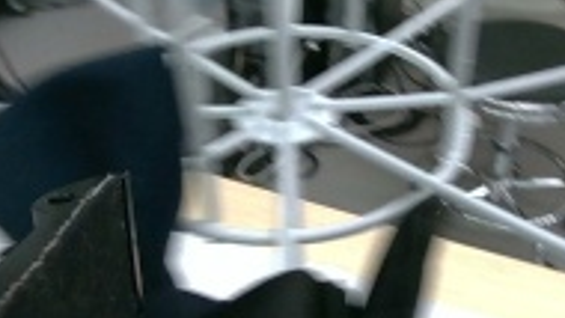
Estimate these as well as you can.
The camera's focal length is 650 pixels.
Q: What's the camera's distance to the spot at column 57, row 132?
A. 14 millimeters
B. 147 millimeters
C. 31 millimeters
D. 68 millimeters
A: B. 147 millimeters
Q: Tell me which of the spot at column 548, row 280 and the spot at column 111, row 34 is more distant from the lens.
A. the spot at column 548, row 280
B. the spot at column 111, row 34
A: B. the spot at column 111, row 34
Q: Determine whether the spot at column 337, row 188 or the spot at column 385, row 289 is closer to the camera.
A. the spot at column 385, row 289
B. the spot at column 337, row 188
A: A. the spot at column 385, row 289
